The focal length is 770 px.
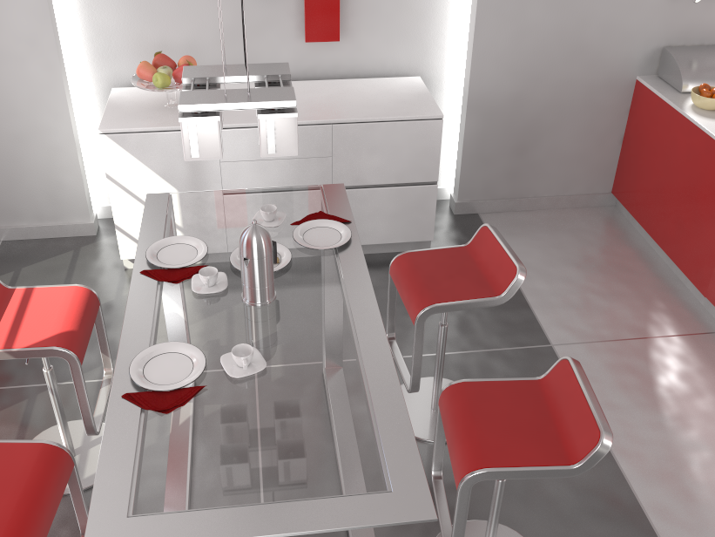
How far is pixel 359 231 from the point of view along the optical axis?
4.46m

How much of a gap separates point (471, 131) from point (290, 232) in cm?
222

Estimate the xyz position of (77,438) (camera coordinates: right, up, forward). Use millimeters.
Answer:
(-1207, -733, 3303)

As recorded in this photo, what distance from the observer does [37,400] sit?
11.5 ft

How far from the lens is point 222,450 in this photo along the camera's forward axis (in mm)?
1945

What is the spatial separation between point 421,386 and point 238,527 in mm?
1957

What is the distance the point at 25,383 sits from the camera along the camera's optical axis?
361 centimetres

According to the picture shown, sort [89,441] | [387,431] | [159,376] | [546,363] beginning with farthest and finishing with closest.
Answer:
1. [546,363]
2. [89,441]
3. [159,376]
4. [387,431]

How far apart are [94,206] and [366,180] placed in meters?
1.81

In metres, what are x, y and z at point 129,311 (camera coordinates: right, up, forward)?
(-0.72, -0.14, 2.42)

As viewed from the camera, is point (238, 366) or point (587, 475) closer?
point (238, 366)

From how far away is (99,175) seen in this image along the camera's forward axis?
15.6 feet

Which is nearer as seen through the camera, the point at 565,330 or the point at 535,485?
the point at 535,485

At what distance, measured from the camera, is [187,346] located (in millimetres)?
2264

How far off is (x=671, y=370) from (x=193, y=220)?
240 centimetres

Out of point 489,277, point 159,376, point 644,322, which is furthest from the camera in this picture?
point 644,322

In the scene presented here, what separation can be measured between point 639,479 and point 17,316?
2534 mm

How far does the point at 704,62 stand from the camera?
14.7ft

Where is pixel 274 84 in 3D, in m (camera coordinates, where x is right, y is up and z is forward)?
(-0.23, 0.52, 2.17)

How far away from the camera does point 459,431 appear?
2402 millimetres

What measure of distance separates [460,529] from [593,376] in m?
1.60

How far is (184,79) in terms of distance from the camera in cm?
211

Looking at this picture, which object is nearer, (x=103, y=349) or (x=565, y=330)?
(x=103, y=349)
